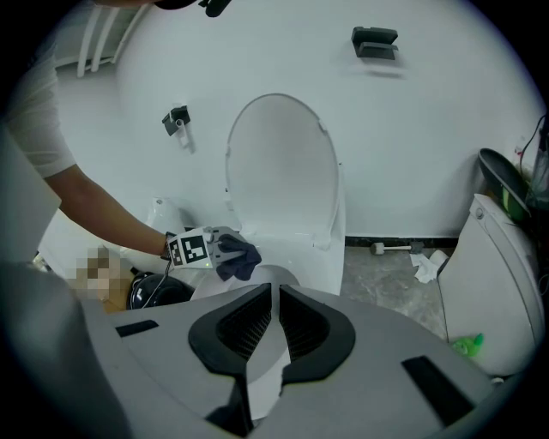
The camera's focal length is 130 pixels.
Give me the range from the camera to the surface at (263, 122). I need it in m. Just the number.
0.301
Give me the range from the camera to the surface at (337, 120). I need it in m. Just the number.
0.438
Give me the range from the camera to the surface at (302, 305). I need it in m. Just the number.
0.075
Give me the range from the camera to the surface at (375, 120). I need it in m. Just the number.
0.380
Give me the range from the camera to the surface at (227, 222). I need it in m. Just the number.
1.068
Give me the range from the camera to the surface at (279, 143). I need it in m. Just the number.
0.314
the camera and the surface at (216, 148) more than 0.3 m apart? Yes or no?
Yes
